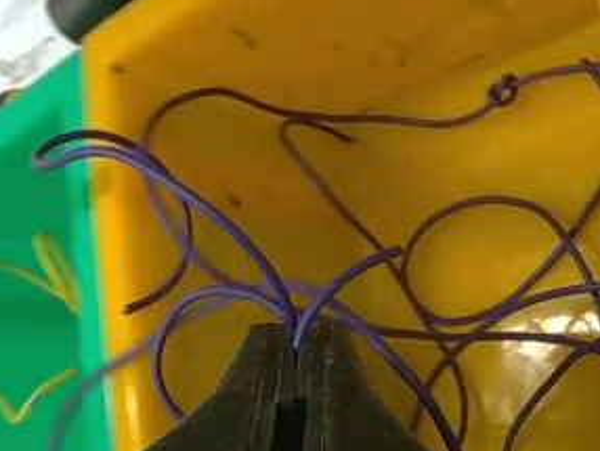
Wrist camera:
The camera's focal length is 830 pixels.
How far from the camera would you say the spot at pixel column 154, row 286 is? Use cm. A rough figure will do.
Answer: 17 centimetres
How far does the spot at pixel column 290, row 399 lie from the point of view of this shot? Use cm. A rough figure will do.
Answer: 11 centimetres
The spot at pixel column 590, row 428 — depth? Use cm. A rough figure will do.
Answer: 17 centimetres
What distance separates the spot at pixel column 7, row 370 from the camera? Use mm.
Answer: 263 millimetres
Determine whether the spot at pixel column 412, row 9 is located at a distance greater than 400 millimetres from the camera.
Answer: no
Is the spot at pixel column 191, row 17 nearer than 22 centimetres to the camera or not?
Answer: yes
